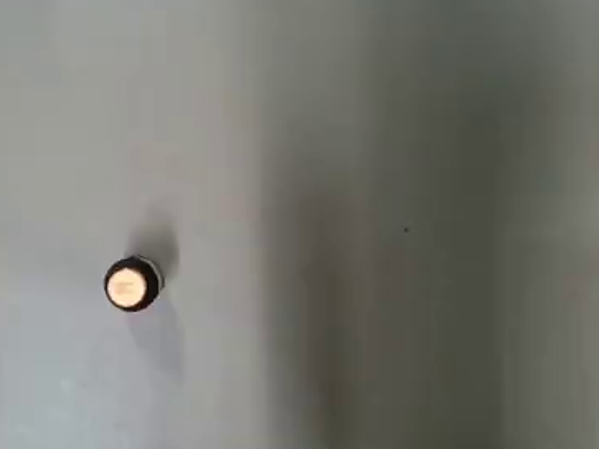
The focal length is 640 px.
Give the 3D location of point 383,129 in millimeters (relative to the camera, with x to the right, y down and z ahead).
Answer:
(76, -87, 621)

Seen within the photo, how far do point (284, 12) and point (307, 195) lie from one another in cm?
17.0

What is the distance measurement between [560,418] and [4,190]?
0.570m

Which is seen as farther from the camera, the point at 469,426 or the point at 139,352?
the point at 469,426

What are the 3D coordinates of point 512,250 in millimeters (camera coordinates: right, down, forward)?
(200, 26, 634)

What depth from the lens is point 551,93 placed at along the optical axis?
2.121 ft

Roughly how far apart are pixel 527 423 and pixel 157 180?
422 mm

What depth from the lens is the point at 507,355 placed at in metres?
0.629

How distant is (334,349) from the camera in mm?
605

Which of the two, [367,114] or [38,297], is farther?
[367,114]

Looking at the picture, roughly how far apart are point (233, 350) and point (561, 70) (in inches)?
16.02

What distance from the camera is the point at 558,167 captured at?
0.644 m

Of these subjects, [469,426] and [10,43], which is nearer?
[10,43]

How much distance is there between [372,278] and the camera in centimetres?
61.3

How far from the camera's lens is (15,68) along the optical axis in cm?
57.3

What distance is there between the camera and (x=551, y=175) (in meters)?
0.643

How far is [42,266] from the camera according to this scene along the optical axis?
1.864 ft

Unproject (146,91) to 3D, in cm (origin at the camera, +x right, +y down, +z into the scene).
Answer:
(-14.2, -12.2, 59.0)

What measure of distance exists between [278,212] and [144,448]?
0.836 feet

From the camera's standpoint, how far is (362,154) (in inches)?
24.29

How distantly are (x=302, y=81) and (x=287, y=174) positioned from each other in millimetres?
86
